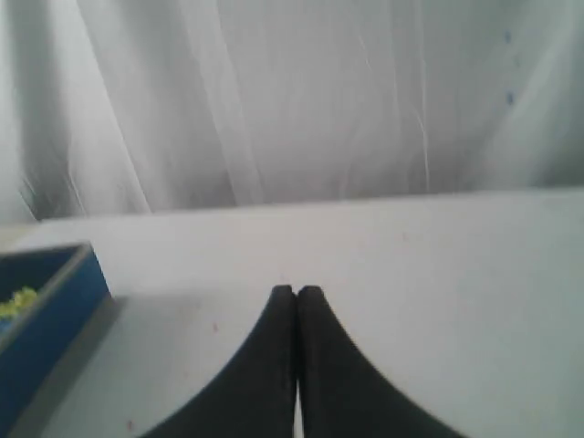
(1) Which is further into the scene, the blue box located at column 40, row 323 or the spot at column 19, row 281?
Solution: The spot at column 19, row 281.
(2) is the camera less than 100 cm away from the spot at column 32, row 99
True or false?
Solution: True.
(3) Compute the depth of the spot at column 516, row 344 in camera coordinates.
Solution: 42.6 cm.
(4) What is the distance between the camera and the spot at column 398, row 157?
Solution: 85.3 cm.
(5) From the camera, how far is the spot at column 245, row 71?
Solution: 78.8 cm.
(6) what's the real distance the spot at column 32, row 99 to the blue box located at column 40, row 323
Solution: 52.6 cm.
